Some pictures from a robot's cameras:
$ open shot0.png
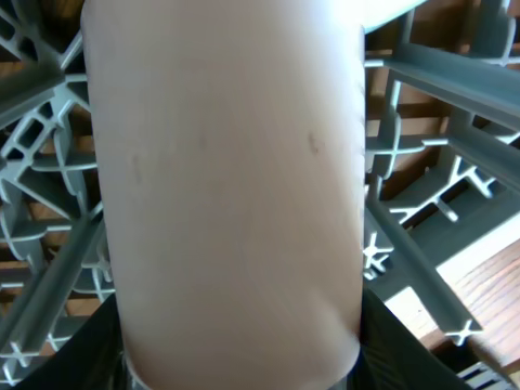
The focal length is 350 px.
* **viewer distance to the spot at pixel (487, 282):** 25.2 cm
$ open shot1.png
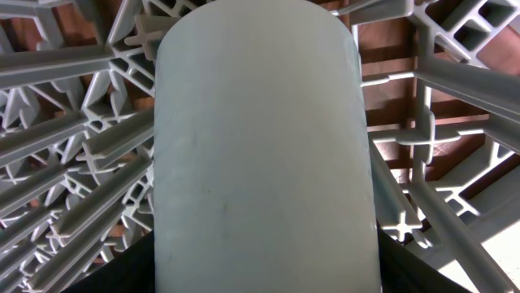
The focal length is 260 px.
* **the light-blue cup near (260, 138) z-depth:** 6.7 cm
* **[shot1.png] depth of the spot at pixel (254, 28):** 7.3 cm
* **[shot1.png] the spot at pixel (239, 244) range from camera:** 6.2 cm
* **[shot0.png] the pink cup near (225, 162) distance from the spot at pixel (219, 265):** 2.0 cm
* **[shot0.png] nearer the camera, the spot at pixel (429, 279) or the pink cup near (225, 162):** the pink cup near (225, 162)
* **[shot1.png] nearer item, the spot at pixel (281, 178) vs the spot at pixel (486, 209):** the spot at pixel (281, 178)
